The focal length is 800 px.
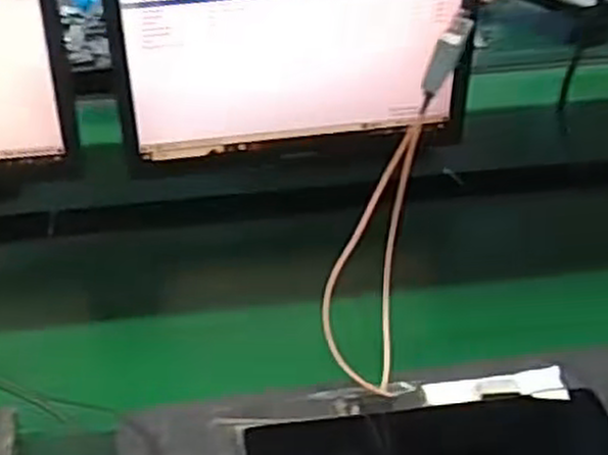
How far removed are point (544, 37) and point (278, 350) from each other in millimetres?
884

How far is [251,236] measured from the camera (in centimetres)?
88.7

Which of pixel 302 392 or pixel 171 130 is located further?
pixel 171 130

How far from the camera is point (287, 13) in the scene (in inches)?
31.04

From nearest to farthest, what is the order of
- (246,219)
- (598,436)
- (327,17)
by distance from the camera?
(598,436), (327,17), (246,219)

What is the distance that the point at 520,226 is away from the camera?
5.074ft

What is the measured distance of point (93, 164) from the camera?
835mm

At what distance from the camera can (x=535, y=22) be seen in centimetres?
149.1

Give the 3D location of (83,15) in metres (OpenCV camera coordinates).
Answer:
(-0.208, -0.200, 0.738)

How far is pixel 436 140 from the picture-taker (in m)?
0.876

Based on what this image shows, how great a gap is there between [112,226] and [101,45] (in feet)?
0.684

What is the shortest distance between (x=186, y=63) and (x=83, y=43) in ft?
0.332

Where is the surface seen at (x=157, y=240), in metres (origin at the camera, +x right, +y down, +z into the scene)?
(-0.163, 0.014, 0.881)

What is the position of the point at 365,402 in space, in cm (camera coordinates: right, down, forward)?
(4.3, 12.5, 58.3)

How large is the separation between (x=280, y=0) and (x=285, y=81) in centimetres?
8.6

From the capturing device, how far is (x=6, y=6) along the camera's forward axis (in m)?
0.734

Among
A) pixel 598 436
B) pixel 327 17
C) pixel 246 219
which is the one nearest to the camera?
pixel 598 436

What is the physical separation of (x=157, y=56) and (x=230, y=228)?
211mm

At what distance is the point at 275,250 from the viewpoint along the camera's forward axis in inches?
35.14

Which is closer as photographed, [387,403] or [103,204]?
[387,403]

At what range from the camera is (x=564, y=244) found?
1545 mm

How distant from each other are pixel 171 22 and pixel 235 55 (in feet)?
0.253
